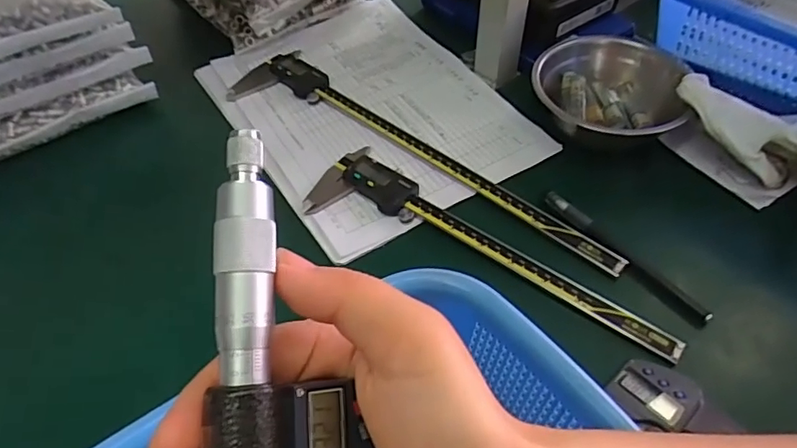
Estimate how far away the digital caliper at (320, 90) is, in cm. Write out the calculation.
Edges: (238, 80), (629, 261)
True span across the line of sight ≈ 36.9 cm
Apparent span = √((629 - 238)² + (261 - 80)²) = 431 px
Focal length ≈ 540 px
Depth = focal length · true span / apparent span = 540 · 36.9 / 431 = 46.2 cm
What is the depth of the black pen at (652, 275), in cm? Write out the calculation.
Edges: (545, 196), (712, 318)
True span across the line of sight ≈ 15.0 cm
Apparent span = √((712 - 545)² + (318 - 196)²) = 207 px
Depth = focal length · true span / apparent span = 540 · 15.0 / 207 = 39.1 cm
